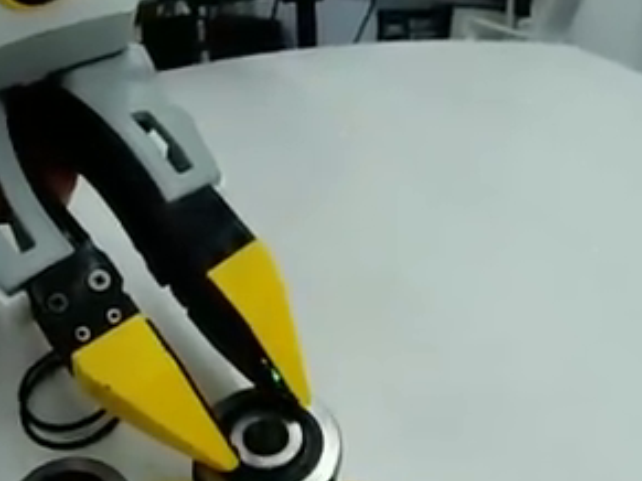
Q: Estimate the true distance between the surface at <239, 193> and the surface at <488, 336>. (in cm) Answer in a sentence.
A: The distance of the surface at <239, 193> from the surface at <488, 336> is about 15.6 centimeters.
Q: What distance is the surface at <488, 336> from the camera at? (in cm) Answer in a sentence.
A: Along the camera's viewing axis, the surface at <488, 336> is 17.8 centimeters out.
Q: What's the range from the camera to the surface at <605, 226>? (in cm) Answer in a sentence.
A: The depth of the surface at <605, 226> is 25.5 centimeters.
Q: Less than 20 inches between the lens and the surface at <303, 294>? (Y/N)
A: Y.
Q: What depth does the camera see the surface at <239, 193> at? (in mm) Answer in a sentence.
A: The distance between the lens and the surface at <239, 193> is 262 millimeters.
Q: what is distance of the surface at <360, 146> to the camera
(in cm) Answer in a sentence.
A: The surface at <360, 146> sits 32.2 centimeters from the camera.
